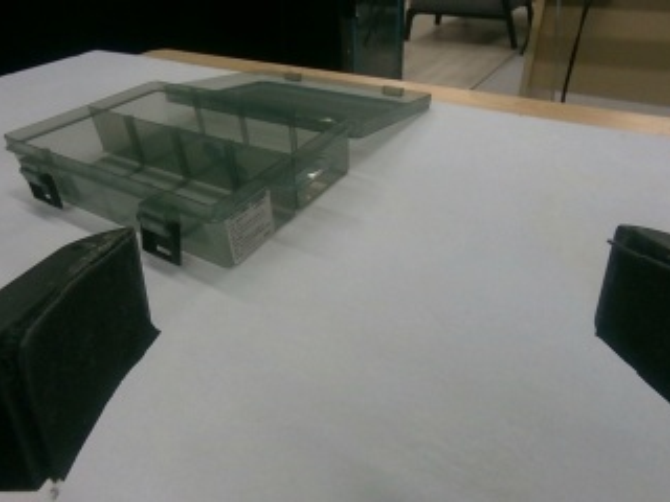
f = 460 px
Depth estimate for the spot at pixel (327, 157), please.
290 millimeters
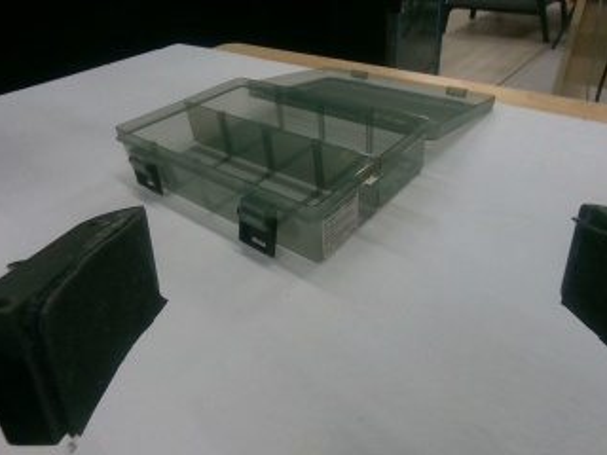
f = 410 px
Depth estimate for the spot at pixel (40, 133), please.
436 millimeters
